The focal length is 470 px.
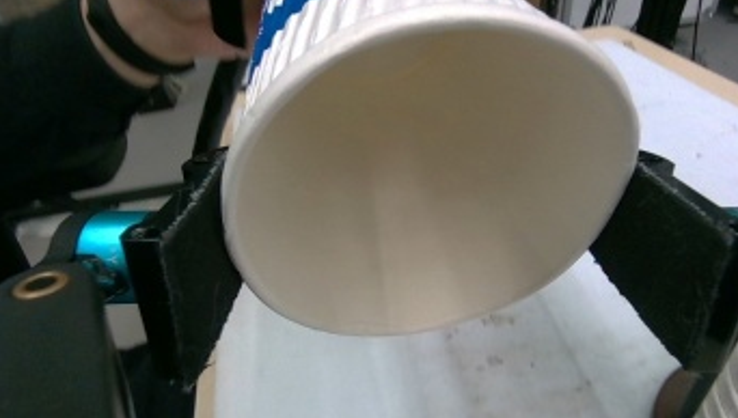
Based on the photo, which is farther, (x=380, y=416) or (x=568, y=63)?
(x=380, y=416)

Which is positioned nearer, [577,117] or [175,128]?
[577,117]

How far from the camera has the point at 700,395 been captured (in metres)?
0.196

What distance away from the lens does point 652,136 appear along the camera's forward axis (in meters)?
0.431

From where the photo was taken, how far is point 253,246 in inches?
3.20

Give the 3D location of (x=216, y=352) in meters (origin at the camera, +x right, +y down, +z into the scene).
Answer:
(-0.096, 0.091, 0.301)

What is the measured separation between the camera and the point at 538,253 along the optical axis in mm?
93

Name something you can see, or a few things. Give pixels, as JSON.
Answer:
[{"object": "cup", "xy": [424, 156]}]

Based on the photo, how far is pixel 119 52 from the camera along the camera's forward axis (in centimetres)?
26.3

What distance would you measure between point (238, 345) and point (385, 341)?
0.308ft

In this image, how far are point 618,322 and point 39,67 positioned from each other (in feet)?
1.233

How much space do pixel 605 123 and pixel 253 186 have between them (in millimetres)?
59

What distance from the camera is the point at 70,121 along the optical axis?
0.977 feet

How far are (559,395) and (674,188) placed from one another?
0.209m

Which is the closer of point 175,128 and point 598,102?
point 598,102

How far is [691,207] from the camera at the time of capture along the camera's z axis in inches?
2.83

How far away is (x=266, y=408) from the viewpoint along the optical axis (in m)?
0.267

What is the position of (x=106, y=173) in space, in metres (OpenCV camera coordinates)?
(-0.224, -0.031, 0.406)
